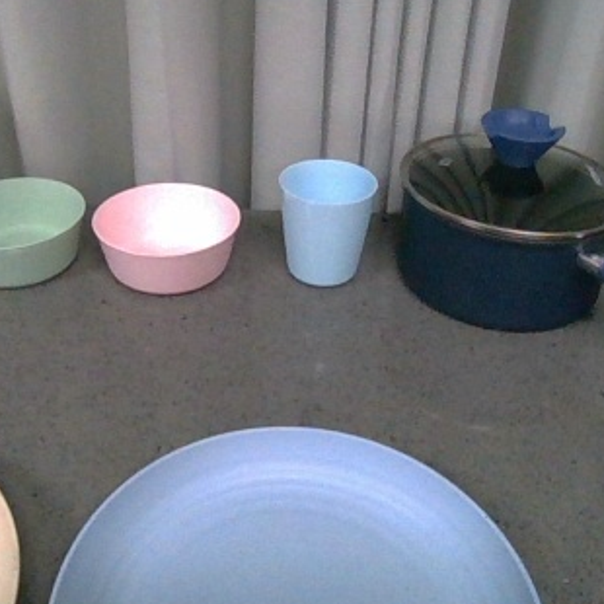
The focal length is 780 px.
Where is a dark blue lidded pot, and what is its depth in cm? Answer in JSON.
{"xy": [513, 228], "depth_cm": 52.6}
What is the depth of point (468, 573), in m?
0.381
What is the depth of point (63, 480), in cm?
44.3
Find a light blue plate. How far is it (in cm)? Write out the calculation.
Pixel: (301, 571)
Endpoints: (65, 561), (521, 561)
Size in pixels = 521 - 65 = 456 px
Actual size: about 21.7 cm
Distance from the camera = focal length * actual size / size in pixels = 780 * 21.7 / 456 = 37.1 cm
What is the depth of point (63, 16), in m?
0.651
